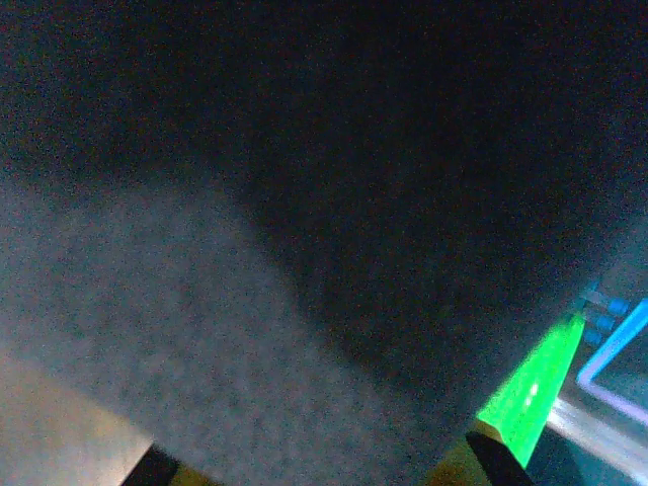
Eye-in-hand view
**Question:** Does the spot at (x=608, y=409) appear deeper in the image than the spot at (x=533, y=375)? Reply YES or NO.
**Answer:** YES

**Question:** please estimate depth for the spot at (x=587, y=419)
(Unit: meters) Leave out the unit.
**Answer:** 0.615

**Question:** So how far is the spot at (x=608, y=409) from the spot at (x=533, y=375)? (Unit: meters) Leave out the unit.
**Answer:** 0.302

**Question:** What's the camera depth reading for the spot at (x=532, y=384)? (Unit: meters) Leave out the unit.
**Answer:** 0.403

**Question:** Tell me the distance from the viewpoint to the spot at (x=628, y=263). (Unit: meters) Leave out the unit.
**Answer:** 0.423

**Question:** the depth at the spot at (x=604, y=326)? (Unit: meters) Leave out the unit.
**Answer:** 0.497

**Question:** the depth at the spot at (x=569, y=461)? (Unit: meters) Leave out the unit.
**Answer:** 0.603

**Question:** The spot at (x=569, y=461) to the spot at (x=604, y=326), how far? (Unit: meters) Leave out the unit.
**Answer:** 0.256

